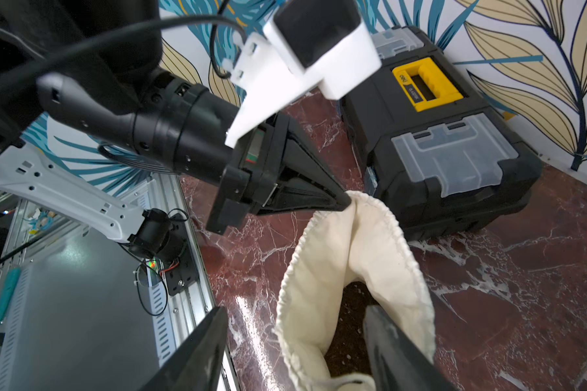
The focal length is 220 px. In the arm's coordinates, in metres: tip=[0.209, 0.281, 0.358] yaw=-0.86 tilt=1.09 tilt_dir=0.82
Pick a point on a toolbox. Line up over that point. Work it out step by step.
Toolbox: at (451, 170)
Where the gripper would land: (339, 347)
Offset right in the picture ≈ 0.173 m
Offset up in the picture ≈ 0.174 m
Picture right, in the arm's axes = (cos(yaw), sin(yaw)) = (cos(-0.86), sin(-0.86)) = (0.652, -0.758)
Picture up, in the arm's axes = (-sin(yaw), cos(yaw)) = (0.758, 0.652)
Move = offset right × picture right + offset up × picture up = 0.173 × (0.652, -0.758) + 0.174 × (0.758, 0.652) = (0.245, -0.018) m
Goal = tip + move = (0.209, 0.281) + (0.245, -0.018) = (0.454, 0.263) m
Distance to move = √(0.245² + (-0.018)²) = 0.246 m
Lined up to begin with (within 0.02 m)? 0.246 ≥ 0.02, so no
